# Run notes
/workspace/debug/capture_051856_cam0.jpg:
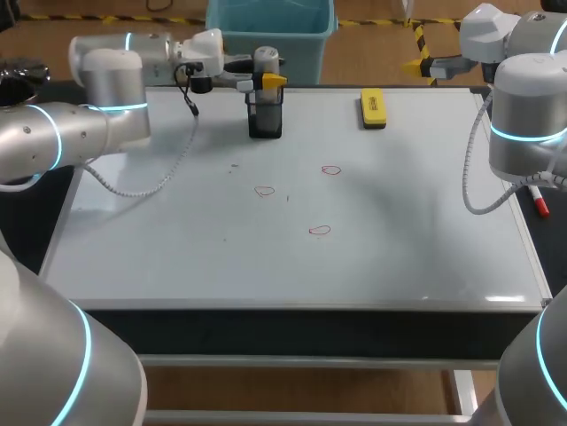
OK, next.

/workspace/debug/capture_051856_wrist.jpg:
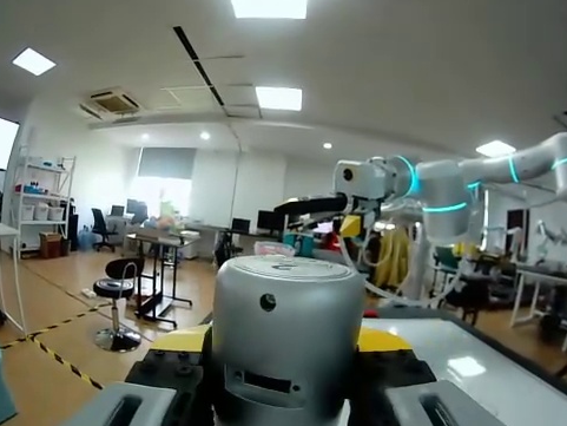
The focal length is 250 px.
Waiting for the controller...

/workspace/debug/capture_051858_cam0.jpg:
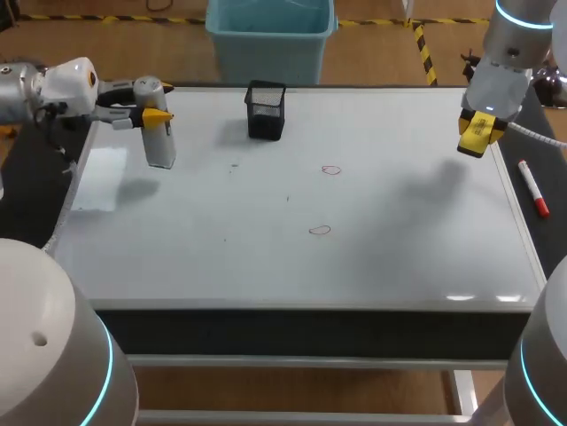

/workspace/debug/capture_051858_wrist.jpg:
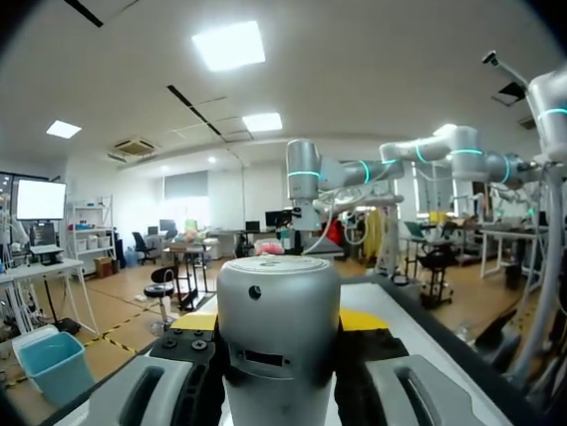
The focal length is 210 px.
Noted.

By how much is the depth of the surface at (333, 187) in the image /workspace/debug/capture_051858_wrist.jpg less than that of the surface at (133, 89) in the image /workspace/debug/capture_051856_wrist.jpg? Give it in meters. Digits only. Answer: 2.08
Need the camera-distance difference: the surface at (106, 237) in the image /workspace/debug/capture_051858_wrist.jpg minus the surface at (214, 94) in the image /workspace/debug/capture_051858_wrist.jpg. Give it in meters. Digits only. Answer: 1.15
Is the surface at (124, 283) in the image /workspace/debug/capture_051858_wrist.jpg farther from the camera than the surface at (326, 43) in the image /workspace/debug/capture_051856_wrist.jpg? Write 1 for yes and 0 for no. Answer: 1
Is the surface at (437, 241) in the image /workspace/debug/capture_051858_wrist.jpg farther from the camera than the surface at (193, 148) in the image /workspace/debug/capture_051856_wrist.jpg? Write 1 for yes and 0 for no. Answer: 0
